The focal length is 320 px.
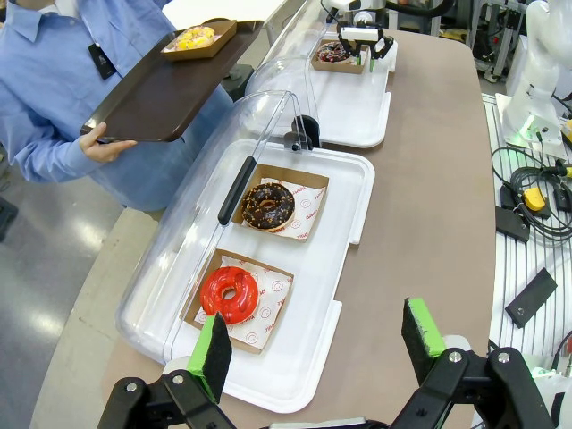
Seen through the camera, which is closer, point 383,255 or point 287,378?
point 287,378

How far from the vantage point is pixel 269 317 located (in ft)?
1.561

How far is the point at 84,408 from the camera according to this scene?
3.885 feet

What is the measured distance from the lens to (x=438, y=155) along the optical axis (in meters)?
0.600

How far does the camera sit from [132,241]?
64.82 inches

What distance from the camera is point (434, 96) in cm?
69.0

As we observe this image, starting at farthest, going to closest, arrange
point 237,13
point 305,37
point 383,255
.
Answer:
point 237,13 → point 305,37 → point 383,255

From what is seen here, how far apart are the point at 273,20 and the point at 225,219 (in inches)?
43.23

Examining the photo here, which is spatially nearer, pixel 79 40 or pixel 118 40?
pixel 79 40

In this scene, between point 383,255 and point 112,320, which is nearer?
point 383,255

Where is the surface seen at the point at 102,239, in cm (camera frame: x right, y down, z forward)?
(-107.3, 12.2, 167.9)

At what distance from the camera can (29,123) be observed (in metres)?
0.487

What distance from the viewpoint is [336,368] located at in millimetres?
434

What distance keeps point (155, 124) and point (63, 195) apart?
198.8 cm

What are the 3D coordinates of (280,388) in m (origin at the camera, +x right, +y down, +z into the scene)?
(-0.009, 0.243, 0.421)

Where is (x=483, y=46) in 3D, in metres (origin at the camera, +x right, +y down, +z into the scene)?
(1.580, -1.375, 1.978)

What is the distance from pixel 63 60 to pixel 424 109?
2.560 ft

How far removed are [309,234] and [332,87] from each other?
0.406 metres

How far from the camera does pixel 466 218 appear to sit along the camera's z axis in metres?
0.523

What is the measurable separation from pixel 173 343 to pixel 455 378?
18.47 inches

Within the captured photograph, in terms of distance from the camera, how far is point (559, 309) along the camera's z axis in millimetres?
521

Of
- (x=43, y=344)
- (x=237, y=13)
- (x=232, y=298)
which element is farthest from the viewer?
(x=43, y=344)

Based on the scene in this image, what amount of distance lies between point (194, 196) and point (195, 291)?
7.49 inches
